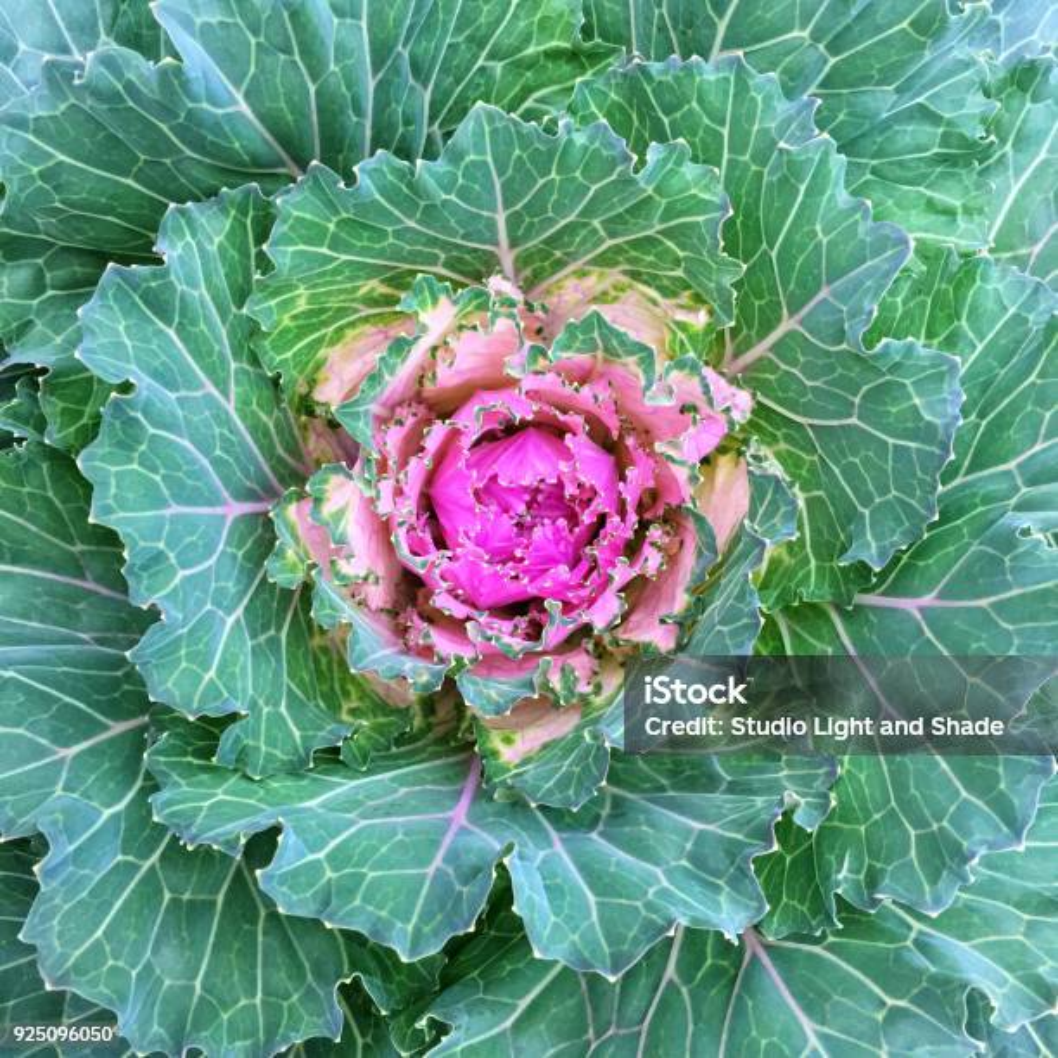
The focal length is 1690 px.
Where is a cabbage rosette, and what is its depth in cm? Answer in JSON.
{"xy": [514, 491], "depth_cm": 43.2}
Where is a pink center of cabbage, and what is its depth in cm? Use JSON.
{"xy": [521, 514], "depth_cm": 43.0}
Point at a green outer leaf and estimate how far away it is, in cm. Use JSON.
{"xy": [457, 839], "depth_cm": 40.0}
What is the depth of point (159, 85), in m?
0.403
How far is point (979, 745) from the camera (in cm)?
39.8
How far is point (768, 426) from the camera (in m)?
0.434
